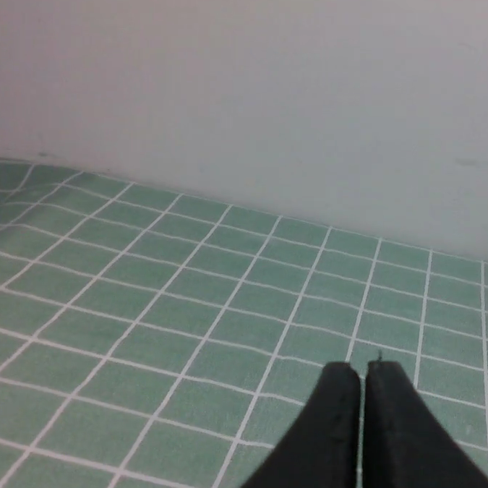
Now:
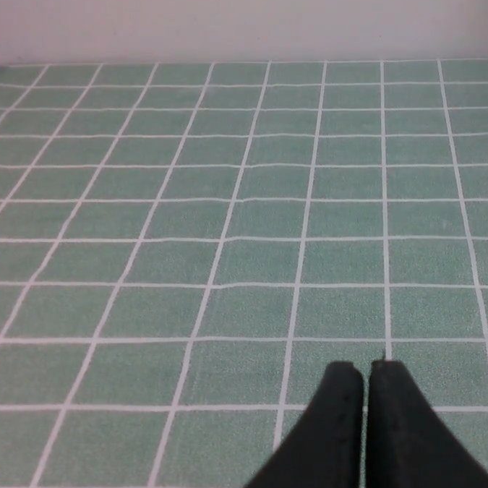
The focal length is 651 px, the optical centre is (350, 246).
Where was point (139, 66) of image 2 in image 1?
[214, 204]
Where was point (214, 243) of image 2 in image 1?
[249, 395]
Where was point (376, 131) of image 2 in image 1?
[416, 318]
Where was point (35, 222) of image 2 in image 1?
[89, 334]
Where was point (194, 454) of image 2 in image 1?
out of view
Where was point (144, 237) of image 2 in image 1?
[186, 374]
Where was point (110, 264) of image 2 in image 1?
[149, 395]
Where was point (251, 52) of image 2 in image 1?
[315, 214]
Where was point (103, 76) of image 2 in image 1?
[179, 206]
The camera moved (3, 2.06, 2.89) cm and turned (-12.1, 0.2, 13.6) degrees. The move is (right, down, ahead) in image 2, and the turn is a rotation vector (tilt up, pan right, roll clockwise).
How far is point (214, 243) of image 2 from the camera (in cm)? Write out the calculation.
Same point in image 1: (249, 395)
Lens distortion: small
Corrected for the turn = (249, 395) rotated by (12.1, -0.2, -13.6) degrees = (270, 275)
Parallax in x = 270 - 214 = 56 px
Pixels from centre = 270 - 350 = -80 px
Depth = (focal length * move right - pixels from centre * move ahead) / parallax = (651 * 3 - (-80) * 2.89) / 56 = (1953 - (-231.2)) / 56 = 2184.2 / 56 = 39.0 cm
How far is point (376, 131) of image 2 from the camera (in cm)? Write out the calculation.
Same point in image 1: (416, 318)
Lens distortion: small
Corrected for the turn = (416, 318) rotated by (12.1, -0.2, -13.6) degrees = (413, 164)
Parallax in x = 413 - 376 = 37 px
Pixels from centre = 413 - 350 = 63 px
Depth = (focal length * move right - pixels from centre * move ahead) / parallax = (651 * 3 - 63 * 2.89) / 37 = (1953 - 182.07) / 37 = 1770.93 / 37 = 47.9 cm
